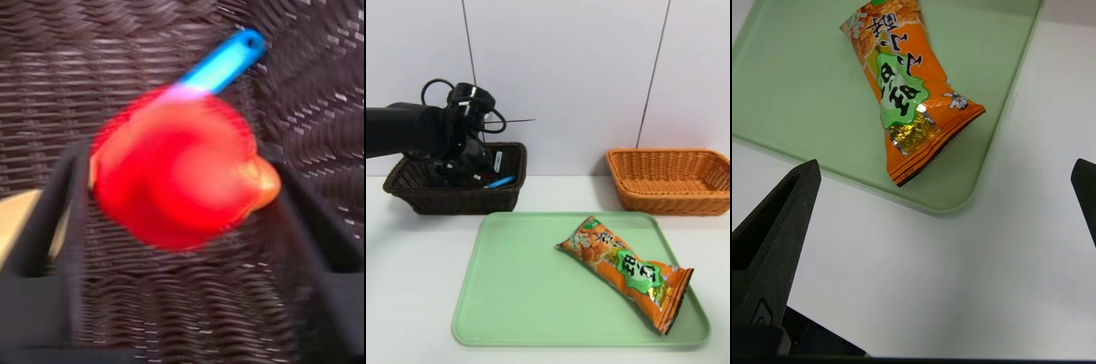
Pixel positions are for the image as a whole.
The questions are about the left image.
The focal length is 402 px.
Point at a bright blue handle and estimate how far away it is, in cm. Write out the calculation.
Location: (222, 63)
Endpoints: (211, 52), (234, 79)
Size in the image = √((234 − 211)² + (79 − 52)²) = 35 px
True size ≈ 1.7 cm
Depth = focal length × true size ÷ size in the image = 402 × 1.7 ÷ 35 = 19.5 cm
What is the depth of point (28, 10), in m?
0.18
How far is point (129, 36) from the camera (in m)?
0.21
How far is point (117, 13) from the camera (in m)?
0.20
